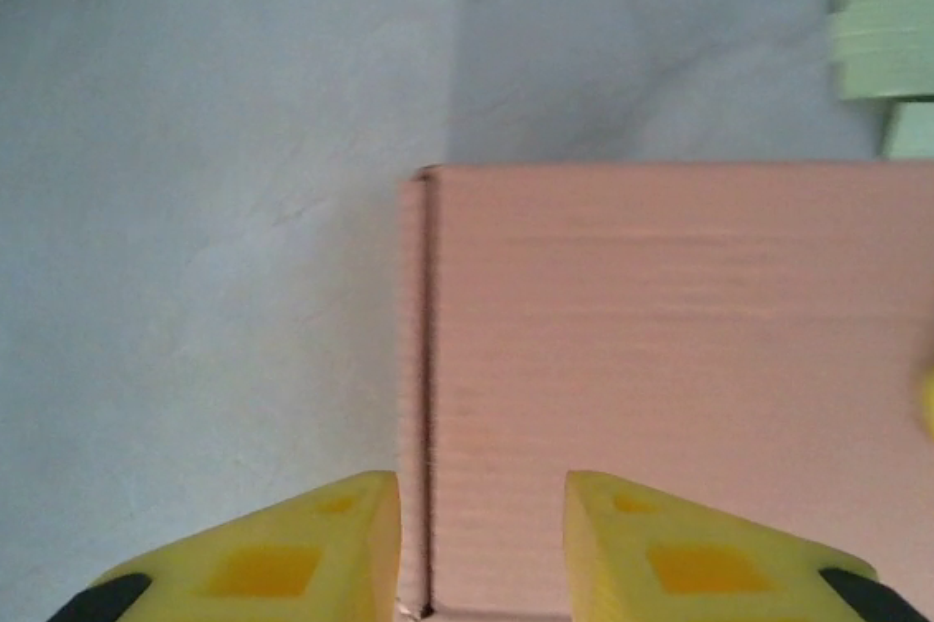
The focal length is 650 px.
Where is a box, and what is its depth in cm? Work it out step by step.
Position in the image: (712, 334)
Edges: (401, 409), (919, 409)
Size in pixels = 919 - 401 = 518 px
True size ~ 11.1 cm
Depth = focal length * true size / size in pixels = 650 * 11.1 / 518 = 13.9 cm
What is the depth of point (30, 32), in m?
0.143
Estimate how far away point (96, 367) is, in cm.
15.3
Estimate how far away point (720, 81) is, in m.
0.240
